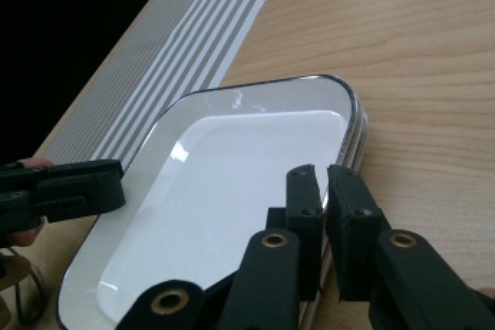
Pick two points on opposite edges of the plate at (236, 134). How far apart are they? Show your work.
Real size ≈ 18.6 cm
Edge pixels: (57, 308), (336, 78)
Size in pixels = √((336 − 57)² + (308 − 78)²) = 362 px
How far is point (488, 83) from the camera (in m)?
0.137
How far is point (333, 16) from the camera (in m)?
0.224
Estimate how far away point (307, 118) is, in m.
0.171
